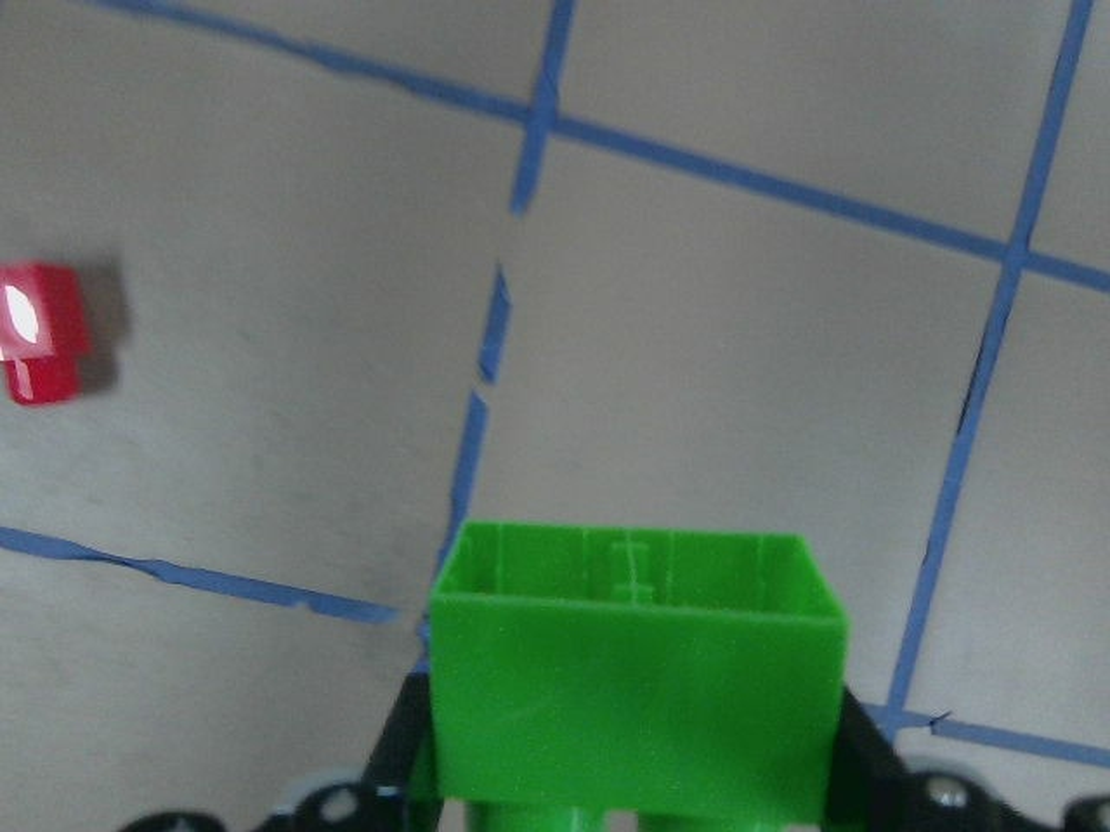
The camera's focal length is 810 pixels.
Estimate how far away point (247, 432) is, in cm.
37.7
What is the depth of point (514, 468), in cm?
38.9
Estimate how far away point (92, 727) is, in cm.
38.7
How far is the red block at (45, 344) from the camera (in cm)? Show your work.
Physical size ≈ 5.9 cm
Endpoints: (45, 264), (45, 403)
Apparent size = 403 − 264 = 139 px
Distance = focal length × physical size ÷ apparent size = 810 × 5.9 ÷ 139 = 34.4 cm
